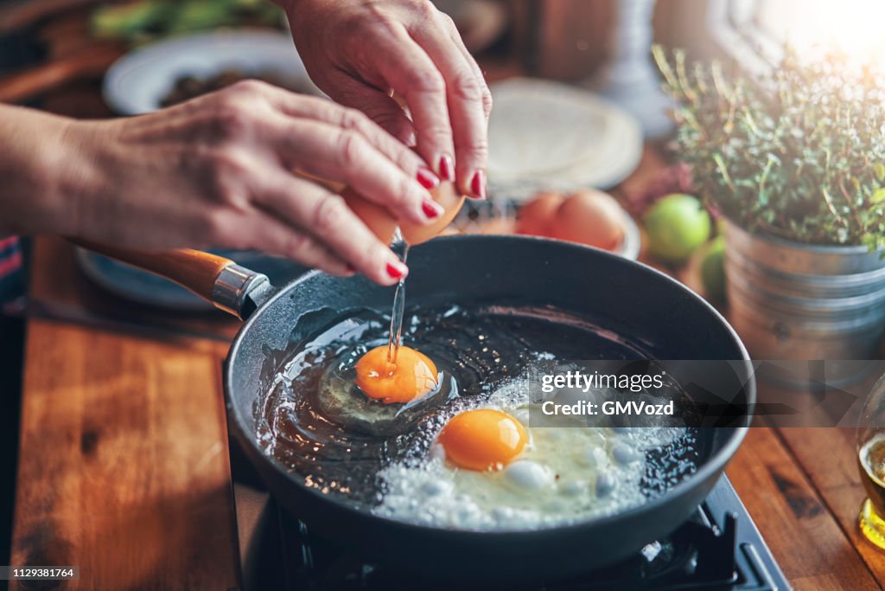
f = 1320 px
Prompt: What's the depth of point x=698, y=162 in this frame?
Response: Looking through the camera, point x=698, y=162 is about 0.953 metres away.

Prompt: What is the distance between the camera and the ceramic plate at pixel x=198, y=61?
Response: The picture puts the ceramic plate at pixel x=198, y=61 at a depth of 1.352 metres.

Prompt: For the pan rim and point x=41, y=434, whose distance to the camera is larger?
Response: In this photo, of the pan rim and point x=41, y=434, the more distant one is point x=41, y=434.

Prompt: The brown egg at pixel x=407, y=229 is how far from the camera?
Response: Relative to the camera, the brown egg at pixel x=407, y=229 sits at a depth of 0.731 metres.

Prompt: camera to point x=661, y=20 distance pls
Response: Point x=661, y=20 lies at roughly 1.400 metres from the camera.

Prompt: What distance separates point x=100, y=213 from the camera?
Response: From the lens, point x=100, y=213 is about 0.649 metres away.

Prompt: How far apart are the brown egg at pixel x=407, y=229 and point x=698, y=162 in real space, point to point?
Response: The brown egg at pixel x=407, y=229 and point x=698, y=162 sit about 0.308 metres from each other.

